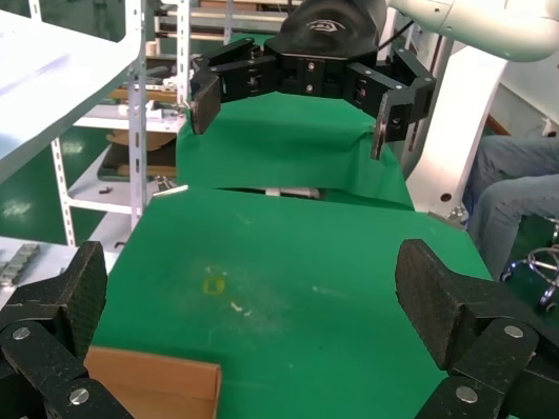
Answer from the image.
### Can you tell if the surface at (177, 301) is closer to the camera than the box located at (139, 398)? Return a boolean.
false

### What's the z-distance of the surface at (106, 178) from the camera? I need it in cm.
about 196.5 cm

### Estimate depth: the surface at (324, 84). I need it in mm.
about 327 mm

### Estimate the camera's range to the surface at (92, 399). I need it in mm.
about 79 mm

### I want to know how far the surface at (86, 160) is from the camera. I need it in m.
about 2.459 m

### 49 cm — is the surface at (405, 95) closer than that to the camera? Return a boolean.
true

